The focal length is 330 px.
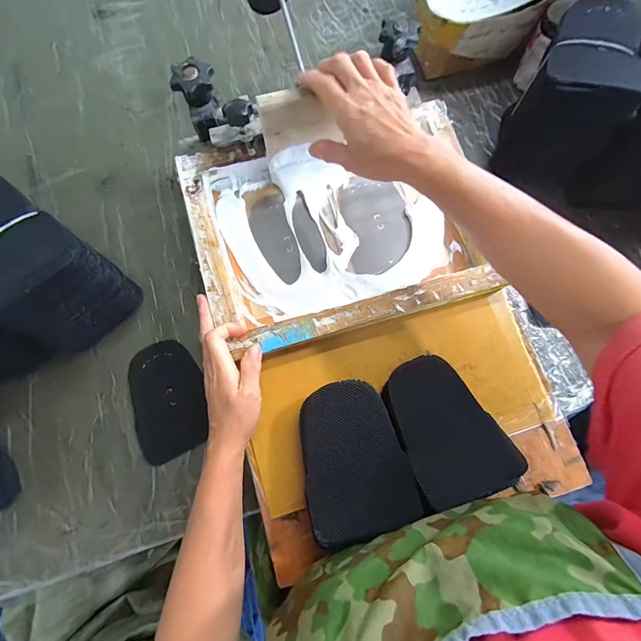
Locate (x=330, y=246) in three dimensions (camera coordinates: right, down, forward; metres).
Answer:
(0.013, -0.095, 0.418)

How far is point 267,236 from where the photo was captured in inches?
16.52

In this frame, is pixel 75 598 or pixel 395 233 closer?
pixel 395 233

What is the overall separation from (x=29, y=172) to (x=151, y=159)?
0.18 meters

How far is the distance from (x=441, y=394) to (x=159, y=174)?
0.51m

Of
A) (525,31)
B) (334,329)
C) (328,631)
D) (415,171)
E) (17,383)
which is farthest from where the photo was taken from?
(525,31)

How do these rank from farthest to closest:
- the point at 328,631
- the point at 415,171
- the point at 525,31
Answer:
the point at 525,31
the point at 415,171
the point at 328,631

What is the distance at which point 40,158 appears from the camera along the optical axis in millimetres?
496

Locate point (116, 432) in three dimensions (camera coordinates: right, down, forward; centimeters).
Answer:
(-25.4, 14.0, 40.7)

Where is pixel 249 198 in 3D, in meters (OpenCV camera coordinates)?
(-0.094, -0.161, 0.431)

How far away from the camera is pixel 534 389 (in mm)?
387

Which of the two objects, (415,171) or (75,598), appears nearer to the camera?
(415,171)

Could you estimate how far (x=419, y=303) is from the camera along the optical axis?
377 mm

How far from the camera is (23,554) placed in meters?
0.38

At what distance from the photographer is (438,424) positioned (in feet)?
1.11

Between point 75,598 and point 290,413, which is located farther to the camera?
point 75,598

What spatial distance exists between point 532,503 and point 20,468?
21.56 inches

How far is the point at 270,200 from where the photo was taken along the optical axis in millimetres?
432

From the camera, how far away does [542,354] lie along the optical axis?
1.424 ft

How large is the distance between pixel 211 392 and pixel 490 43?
25.08 inches

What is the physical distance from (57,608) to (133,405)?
42.0 centimetres

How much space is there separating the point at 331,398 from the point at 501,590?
0.20 meters

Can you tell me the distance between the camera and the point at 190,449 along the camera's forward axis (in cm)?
40.6
